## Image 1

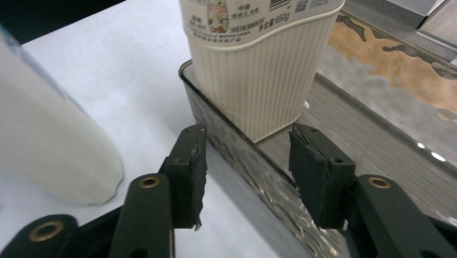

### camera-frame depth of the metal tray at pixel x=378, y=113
0.232 metres

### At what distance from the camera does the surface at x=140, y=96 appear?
0.260 metres

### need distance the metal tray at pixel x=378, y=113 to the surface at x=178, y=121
0.200 metres

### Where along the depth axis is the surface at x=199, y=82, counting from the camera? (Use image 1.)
0.157 metres

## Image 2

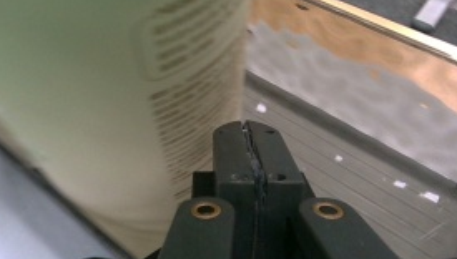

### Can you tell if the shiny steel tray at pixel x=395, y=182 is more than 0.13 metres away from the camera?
yes

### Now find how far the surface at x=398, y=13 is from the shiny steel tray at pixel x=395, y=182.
1.260 metres

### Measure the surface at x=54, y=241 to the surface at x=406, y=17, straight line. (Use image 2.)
1.374 metres

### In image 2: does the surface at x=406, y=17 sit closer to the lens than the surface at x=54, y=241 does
no

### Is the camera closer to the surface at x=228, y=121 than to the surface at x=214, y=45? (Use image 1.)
no

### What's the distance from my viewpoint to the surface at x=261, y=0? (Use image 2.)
0.207 metres

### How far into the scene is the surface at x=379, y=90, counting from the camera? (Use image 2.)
0.201 metres

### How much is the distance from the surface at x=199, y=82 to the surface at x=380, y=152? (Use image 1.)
0.175 metres

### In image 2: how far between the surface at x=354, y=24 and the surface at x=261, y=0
0.055 metres

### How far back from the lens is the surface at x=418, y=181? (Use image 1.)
0.197 metres

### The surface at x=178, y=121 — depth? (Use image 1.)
0.239 metres

